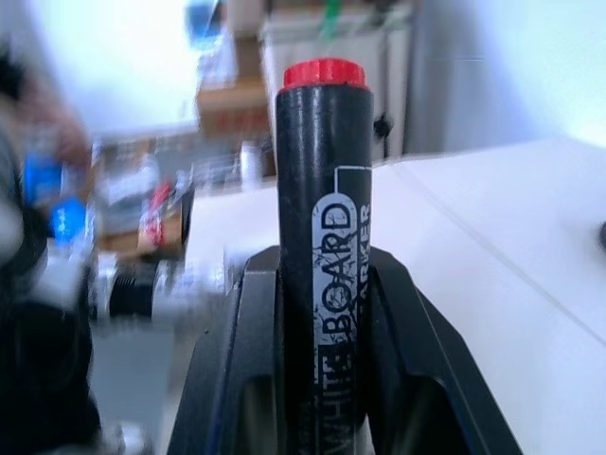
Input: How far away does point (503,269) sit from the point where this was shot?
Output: approximately 441 millimeters
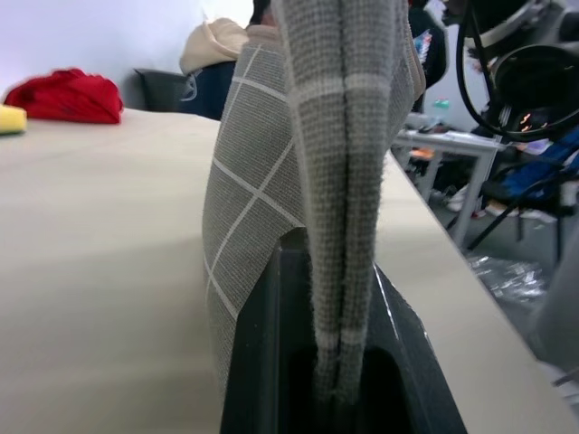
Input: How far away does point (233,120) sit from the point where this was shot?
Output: approximately 134 millimeters
